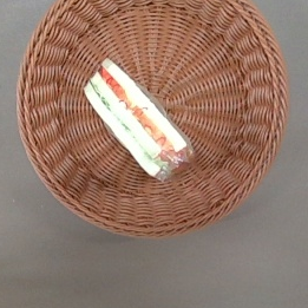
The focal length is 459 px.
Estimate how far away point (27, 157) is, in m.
0.568
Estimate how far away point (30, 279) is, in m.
0.623
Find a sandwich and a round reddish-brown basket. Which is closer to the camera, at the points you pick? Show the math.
Sandwich: pixel (136, 120), depth ≈ 45.7 cm
Round reddish-brown basket: pixel (234, 169), depth ≈ 53.9 cm
Compare the depths: 45.7 < 53.9
Closer: sandwich
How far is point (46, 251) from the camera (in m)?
0.610
